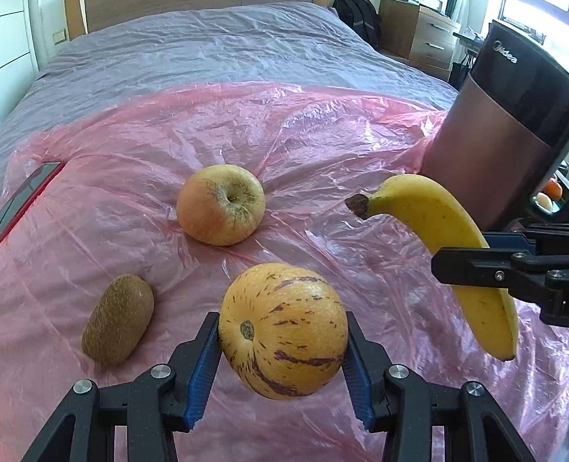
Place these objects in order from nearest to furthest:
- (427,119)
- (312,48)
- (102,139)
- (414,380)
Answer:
(414,380)
(102,139)
(427,119)
(312,48)

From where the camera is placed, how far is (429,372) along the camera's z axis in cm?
15.8

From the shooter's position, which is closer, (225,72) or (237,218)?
(237,218)

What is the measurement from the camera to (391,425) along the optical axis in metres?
0.059

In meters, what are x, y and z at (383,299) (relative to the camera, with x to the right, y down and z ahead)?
(0.076, 0.051, 0.196)

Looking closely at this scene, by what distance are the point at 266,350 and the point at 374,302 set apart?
0.135 m

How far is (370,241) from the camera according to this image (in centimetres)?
23.2

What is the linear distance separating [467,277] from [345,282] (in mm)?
105

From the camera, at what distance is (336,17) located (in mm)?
1200

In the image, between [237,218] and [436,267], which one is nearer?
[436,267]

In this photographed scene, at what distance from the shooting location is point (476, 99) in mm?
196

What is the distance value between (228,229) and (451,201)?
155 millimetres

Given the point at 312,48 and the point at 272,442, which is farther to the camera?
the point at 312,48

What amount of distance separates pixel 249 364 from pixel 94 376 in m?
0.145

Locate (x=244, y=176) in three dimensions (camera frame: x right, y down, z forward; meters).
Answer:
(-0.032, -0.044, 0.221)

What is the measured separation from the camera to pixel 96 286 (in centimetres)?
17.8

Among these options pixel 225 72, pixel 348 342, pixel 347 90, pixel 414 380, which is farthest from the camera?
pixel 225 72

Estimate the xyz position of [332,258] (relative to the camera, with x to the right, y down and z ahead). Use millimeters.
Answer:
(39, 22, 217)

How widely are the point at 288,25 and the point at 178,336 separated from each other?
4.151ft

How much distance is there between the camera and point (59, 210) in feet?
0.720

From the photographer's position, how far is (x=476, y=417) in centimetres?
4.7

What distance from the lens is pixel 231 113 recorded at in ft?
1.095

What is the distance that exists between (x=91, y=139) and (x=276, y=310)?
0.366 m
